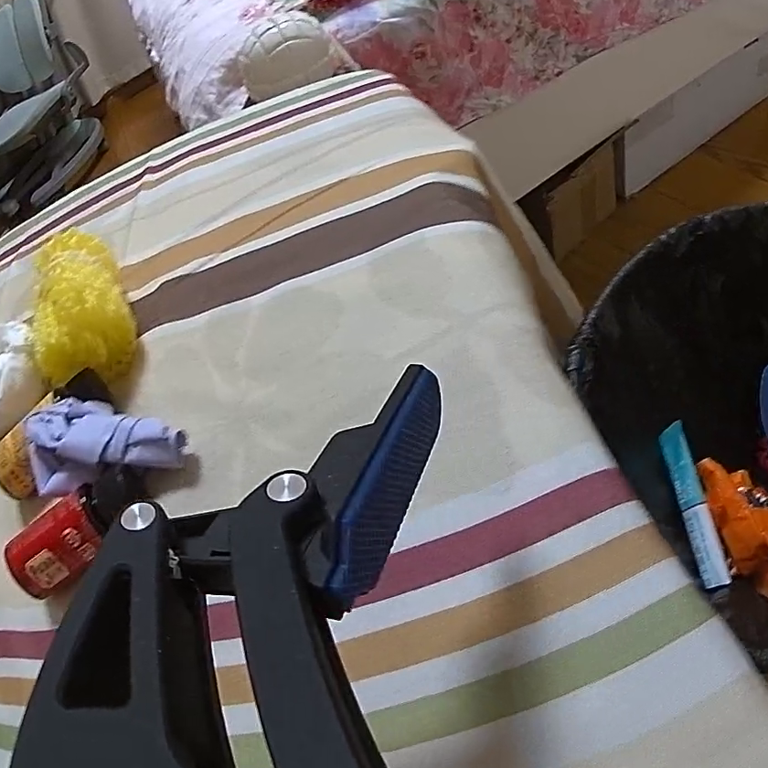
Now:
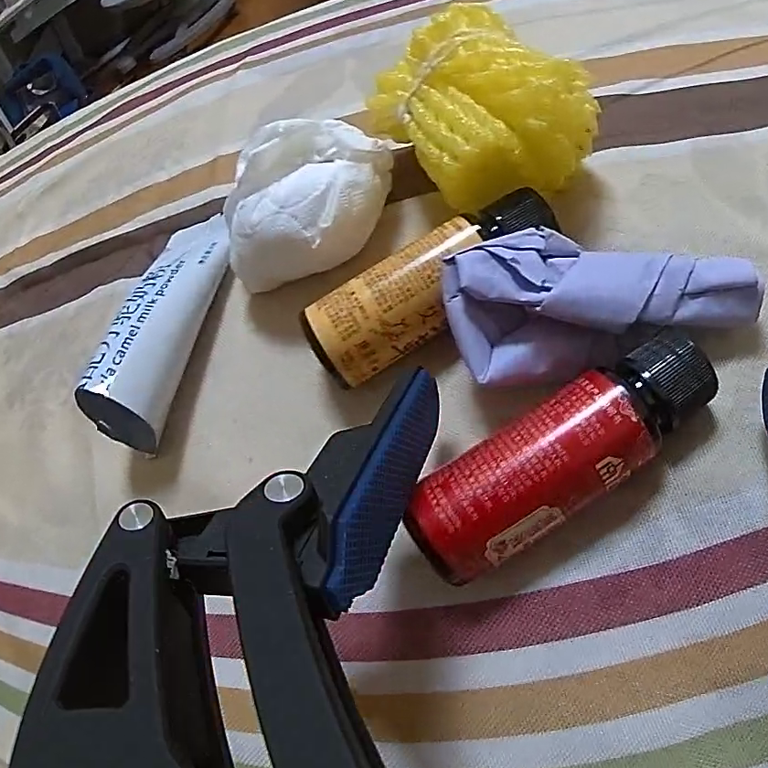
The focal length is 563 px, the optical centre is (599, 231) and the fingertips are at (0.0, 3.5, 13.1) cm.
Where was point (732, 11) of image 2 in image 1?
[309, 166]
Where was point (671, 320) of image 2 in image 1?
[122, 461]
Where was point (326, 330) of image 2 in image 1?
out of view
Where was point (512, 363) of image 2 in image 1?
[55, 484]
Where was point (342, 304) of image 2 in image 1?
[1, 448]
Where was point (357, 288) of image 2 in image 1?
[8, 437]
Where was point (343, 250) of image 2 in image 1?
[17, 411]
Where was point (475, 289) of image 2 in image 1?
[34, 439]
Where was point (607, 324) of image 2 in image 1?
[88, 463]
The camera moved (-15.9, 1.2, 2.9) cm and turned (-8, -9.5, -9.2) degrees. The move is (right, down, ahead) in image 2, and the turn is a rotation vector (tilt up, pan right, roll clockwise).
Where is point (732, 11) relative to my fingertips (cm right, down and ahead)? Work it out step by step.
In image 1: (309, 166)
Lens distortion: too large to triangulate
Estimated depth ≈ 25.0 cm
Right of the camera ≈ 6.4 cm
Down from the camera ≈ -10.6 cm
Offset = (right, down, depth) − fingertips = (6.4, -10.6, 25.0) − (0.0, 3.5, 13.1) = (6.4, -14.1, 11.9) cm
Would the fingertips close on that exact spot? no
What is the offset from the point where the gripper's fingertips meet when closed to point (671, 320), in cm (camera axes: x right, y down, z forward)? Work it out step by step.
In image 1: (122, 461)
Lens distortion: too large to triangulate
Estimated depth ≈ 12.6 cm
Right of the camera = (x − centre x) × depth / focal length = (671 − 599) × 12.6 / 563 = 1.6 cm
Down from the camera = (y − centre y) × depth / focal length = (320 − 231) × 12.6 / 563 = 2.0 cm
Offset = (right, down, depth) − fingertips = (1.6, 2.0, 12.6) − (0.0, 3.5, 13.1) = (1.6, -1.5, -0.5) cm
Would the fingertips close on that exact spot? maybe
